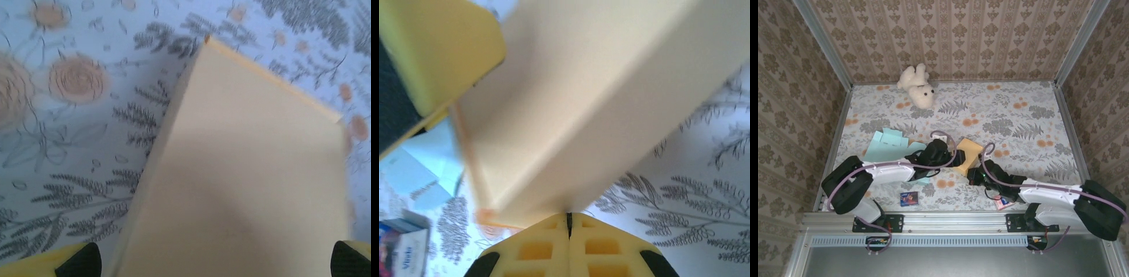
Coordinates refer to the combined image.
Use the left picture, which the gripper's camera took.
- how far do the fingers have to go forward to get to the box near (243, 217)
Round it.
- 4 centimetres
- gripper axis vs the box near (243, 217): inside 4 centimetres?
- Yes
